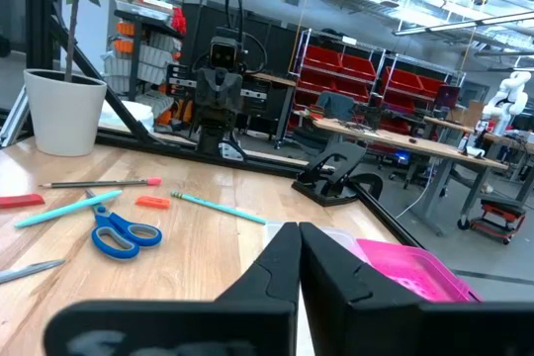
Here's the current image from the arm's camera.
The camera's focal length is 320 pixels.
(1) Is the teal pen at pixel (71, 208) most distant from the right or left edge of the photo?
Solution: Right.
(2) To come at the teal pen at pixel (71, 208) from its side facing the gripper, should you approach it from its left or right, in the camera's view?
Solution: Right.
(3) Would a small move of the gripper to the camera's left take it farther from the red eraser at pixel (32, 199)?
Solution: No.
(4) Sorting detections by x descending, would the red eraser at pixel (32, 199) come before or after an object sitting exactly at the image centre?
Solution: After.
